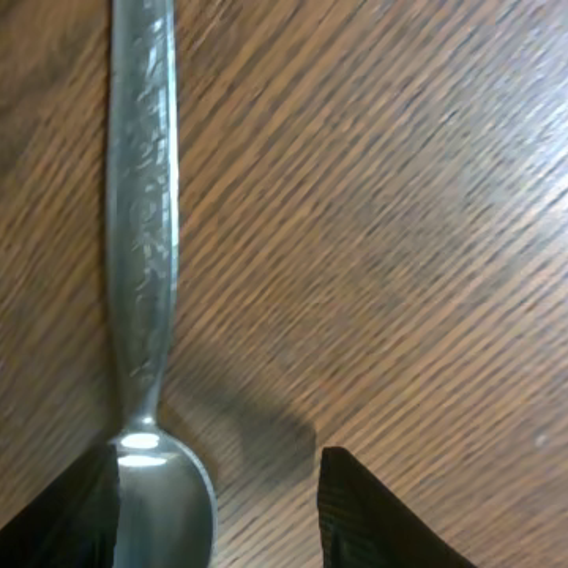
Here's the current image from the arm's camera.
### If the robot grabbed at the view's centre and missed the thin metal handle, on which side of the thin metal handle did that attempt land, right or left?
Right.

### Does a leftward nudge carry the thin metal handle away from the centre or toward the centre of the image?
Away from the centre.

